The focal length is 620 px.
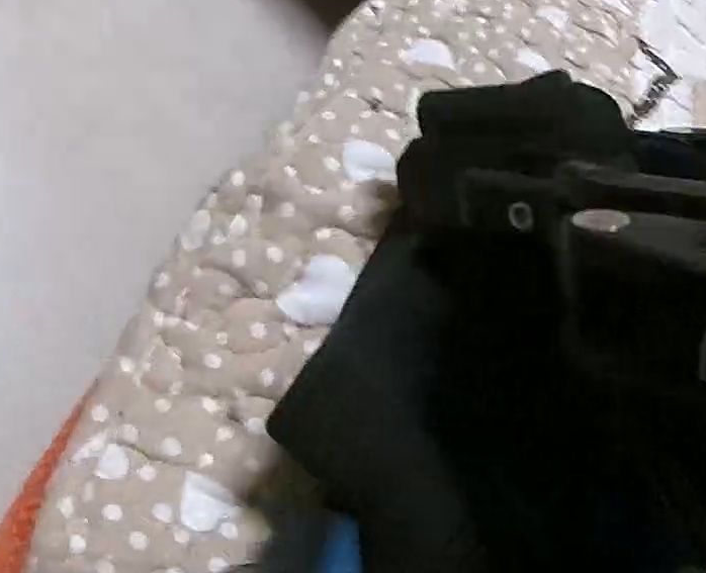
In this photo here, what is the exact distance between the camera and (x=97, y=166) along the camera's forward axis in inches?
16.69

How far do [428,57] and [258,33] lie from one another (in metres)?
0.398

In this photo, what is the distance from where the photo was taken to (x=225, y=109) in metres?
0.498

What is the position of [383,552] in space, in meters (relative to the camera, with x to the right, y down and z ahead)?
(0.005, 0.051, 0.112)

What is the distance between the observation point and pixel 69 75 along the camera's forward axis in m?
0.416

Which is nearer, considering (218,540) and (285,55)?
(218,540)

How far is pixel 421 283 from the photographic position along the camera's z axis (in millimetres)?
131

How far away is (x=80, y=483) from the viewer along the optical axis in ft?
0.376

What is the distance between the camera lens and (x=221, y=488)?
117 millimetres

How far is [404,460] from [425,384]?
0.052ft

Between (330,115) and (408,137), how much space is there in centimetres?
2.1

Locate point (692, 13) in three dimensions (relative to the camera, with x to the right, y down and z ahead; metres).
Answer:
(0.163, -0.140, 0.255)

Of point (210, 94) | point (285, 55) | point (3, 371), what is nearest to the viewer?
point (3, 371)

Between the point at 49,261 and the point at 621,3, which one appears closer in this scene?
the point at 621,3

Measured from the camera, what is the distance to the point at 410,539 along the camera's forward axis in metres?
0.111

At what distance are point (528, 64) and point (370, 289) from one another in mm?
106

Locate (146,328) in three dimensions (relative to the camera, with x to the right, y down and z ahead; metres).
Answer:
(-0.047, 0.009, 0.134)

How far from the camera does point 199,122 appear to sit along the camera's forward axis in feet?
1.575

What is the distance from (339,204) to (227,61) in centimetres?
41.3

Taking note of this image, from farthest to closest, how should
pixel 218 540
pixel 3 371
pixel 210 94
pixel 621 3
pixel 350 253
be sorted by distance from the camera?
1. pixel 210 94
2. pixel 3 371
3. pixel 621 3
4. pixel 350 253
5. pixel 218 540

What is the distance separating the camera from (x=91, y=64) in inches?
16.85

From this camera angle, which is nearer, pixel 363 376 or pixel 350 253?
pixel 363 376

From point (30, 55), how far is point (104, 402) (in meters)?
0.385
